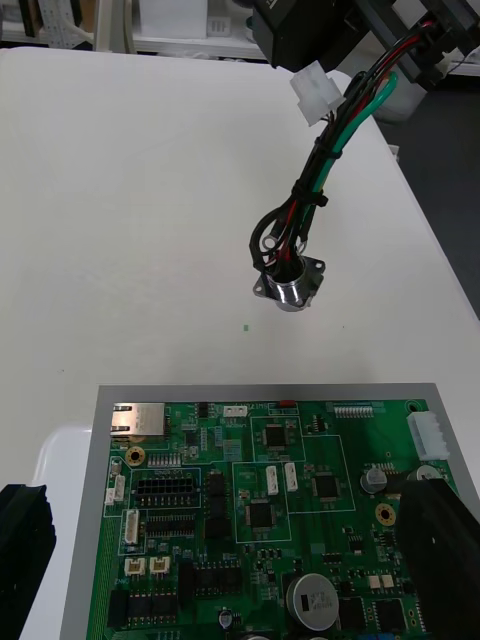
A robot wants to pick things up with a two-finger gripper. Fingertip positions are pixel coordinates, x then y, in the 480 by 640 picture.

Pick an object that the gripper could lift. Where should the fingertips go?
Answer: [[370, 450], [380, 519]]

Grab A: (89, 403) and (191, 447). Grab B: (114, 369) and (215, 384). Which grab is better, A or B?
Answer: A

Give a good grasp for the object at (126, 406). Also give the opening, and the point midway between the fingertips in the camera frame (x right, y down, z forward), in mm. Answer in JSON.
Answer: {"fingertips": [[134, 465], [144, 389]], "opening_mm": 39, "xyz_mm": [-48, 53, 193]}

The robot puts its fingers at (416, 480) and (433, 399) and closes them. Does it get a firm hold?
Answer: No

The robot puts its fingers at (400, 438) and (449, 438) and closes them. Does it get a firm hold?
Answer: Yes

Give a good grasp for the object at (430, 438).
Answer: [[394, 438], [454, 436]]

